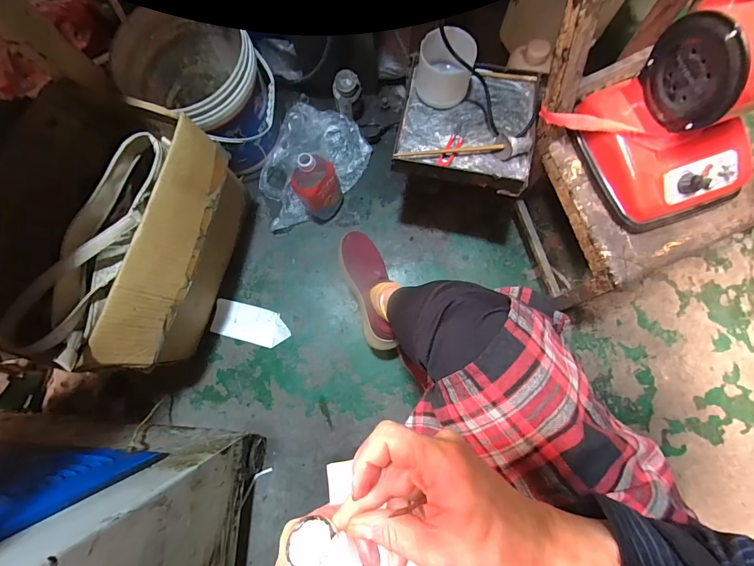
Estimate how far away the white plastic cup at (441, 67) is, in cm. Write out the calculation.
Endpoints: (445, 26), (444, 109)
Actual span ≈ 13.8 cm
Apparent span = √((445 - 444)² + (109 - 26)²) = 83 px
Focal length ≈ 360 px
Distance = focal length × actual span / apparent span = 360 × 13.8 / 83 = 59.9 cm
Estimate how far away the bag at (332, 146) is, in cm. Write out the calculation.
Endpoints: (331, 110), (277, 233)
Actual span ≈ 31.6 cm
Apparent span = √((331 - 277)² + (233 - 110)²) = 134 px
Distance = focal length × actual span / apparent span = 360 × 31.6 / 134 = 84.9 cm
